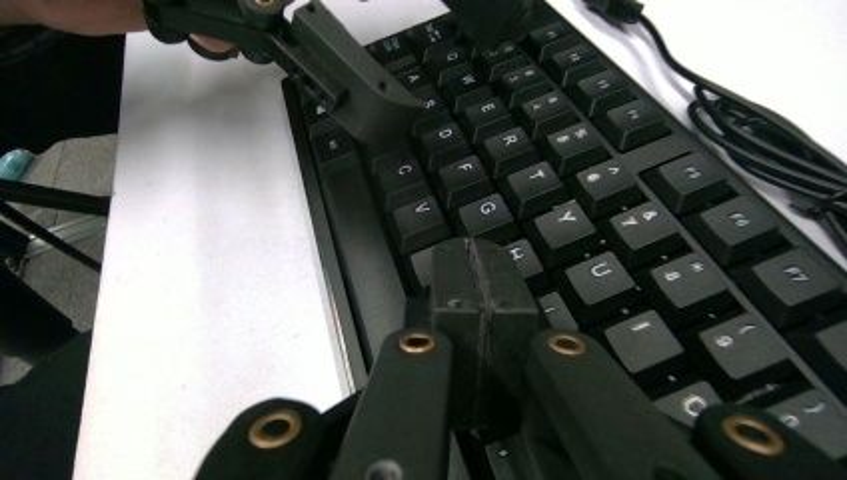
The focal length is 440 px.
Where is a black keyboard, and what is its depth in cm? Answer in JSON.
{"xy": [548, 165], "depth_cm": 14.1}
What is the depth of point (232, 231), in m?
0.177
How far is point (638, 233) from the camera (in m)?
0.121
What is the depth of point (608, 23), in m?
0.212
